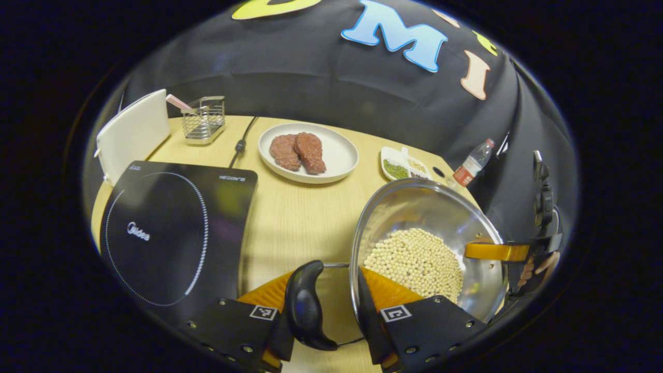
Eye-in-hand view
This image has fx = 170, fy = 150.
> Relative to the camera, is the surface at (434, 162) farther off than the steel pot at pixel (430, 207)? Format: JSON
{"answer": true}
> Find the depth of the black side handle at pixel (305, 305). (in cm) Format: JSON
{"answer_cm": 7.6}
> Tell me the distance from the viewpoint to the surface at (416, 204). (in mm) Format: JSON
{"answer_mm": 225}
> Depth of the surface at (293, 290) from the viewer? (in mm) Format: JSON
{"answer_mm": 88}
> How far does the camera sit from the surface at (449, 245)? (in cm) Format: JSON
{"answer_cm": 22.6}
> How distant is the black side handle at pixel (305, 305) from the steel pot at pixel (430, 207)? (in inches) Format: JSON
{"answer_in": 9.4}
